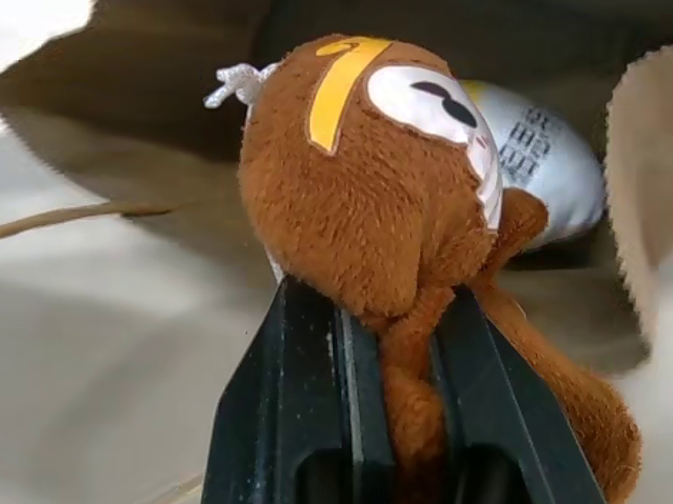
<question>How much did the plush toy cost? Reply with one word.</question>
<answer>Unknown</answer>
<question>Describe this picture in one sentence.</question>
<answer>A dark gripper holds a brown plush toy with a yellow stripe on its head, in front of an open brown bag with a white and yellow printed item inside.</answer>
<question>depth of the teddy bear located at x=359, y=192
Answer in m.</question>
<answer>0.074 meters, roughly.</answer>
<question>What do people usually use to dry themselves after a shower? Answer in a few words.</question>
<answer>A bath towel</answer>
<question>The spot at x=440, y=404 — depth? Answer in m.</question>
<answer>About 0.063 meters from the camera.</answer>
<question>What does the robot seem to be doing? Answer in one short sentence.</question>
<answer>It seems to be moving a stuffed toy into or out of a paper bag.</answer>
